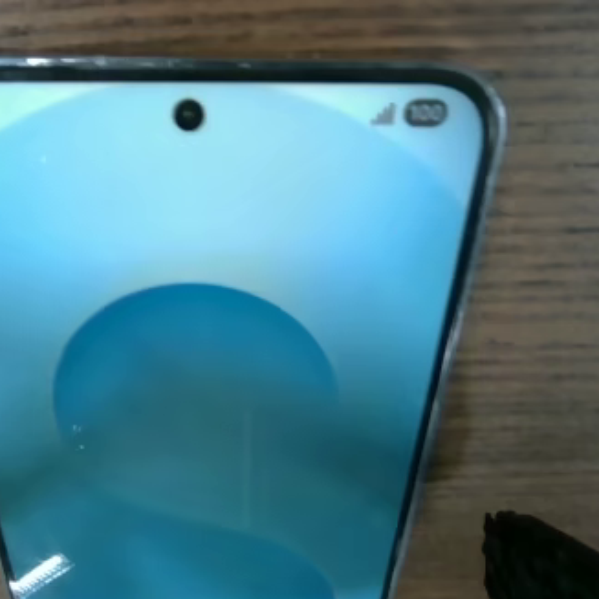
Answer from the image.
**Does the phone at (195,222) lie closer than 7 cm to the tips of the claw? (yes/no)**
Yes.

